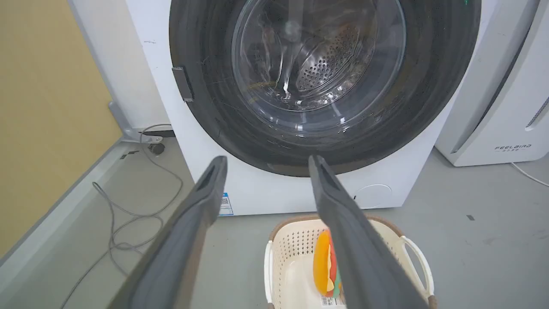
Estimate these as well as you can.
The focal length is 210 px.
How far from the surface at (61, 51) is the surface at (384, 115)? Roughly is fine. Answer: 41 inches or so.
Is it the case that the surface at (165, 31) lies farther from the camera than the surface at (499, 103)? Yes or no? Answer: No.
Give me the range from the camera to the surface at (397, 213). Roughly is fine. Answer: 26 inches.
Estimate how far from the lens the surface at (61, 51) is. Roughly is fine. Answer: The camera is 28 inches from the surface at (61, 51).
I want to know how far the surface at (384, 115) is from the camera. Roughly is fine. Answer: Maybe 16 inches.
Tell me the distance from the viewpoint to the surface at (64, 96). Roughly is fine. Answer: Roughly 29 inches.
